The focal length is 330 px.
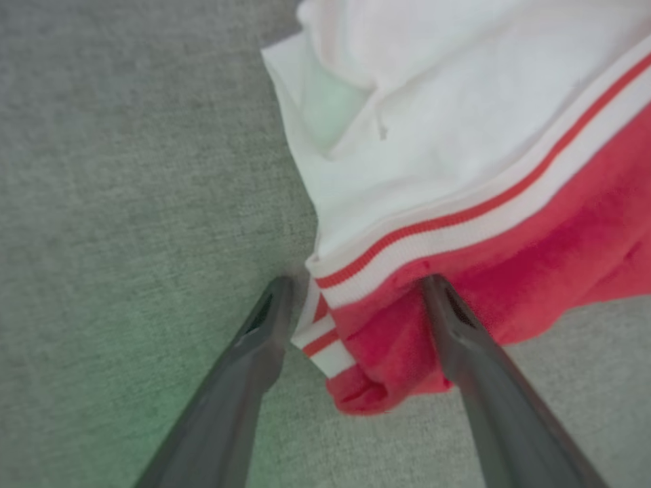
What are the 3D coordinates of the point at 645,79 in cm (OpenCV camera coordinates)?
(10.4, -5.4, 9.3)

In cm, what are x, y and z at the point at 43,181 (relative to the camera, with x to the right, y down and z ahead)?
(-7.1, -1.6, 8.9)

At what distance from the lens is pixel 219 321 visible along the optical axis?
0.10 m

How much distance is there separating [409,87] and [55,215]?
3.91 inches

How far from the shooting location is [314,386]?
0.357 ft

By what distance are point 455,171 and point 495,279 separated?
0.122 ft

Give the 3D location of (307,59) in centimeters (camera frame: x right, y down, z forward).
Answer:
(-0.4, -4.7, 8.4)

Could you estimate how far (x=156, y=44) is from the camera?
0.282 ft

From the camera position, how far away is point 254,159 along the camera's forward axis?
0.10 meters

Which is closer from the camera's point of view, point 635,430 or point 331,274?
point 331,274

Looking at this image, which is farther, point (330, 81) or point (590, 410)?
point (590, 410)

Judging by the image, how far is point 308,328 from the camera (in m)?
0.10

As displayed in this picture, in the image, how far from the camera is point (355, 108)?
3.43 inches

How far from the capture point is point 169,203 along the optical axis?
96mm

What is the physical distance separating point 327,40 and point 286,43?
1.0cm

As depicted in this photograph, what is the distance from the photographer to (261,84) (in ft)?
0.29

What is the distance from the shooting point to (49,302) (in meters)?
0.09

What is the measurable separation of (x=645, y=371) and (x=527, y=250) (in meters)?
0.09

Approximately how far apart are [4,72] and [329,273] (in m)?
0.09

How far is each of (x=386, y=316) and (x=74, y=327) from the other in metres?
0.09
